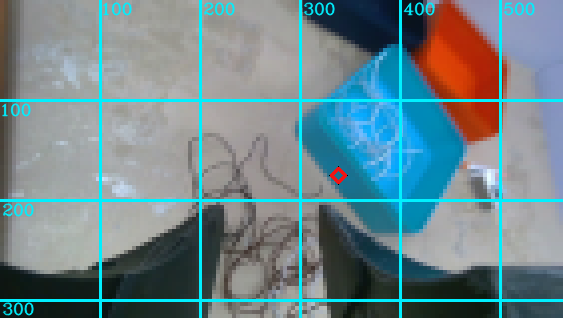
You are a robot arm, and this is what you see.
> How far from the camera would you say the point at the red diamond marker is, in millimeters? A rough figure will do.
335 mm
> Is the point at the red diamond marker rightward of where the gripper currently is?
yes
